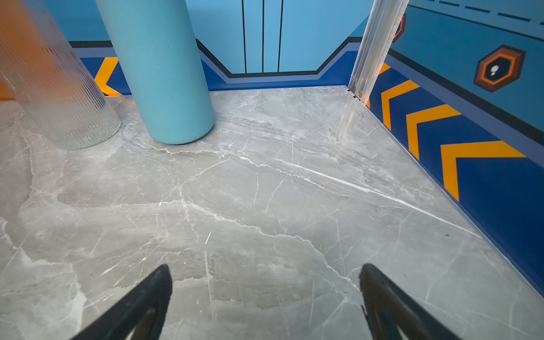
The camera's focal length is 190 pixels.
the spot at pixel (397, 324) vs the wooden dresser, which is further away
no wooden dresser in this image

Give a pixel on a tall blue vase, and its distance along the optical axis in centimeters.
(164, 74), 21 cm

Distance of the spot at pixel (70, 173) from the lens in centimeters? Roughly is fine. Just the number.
24

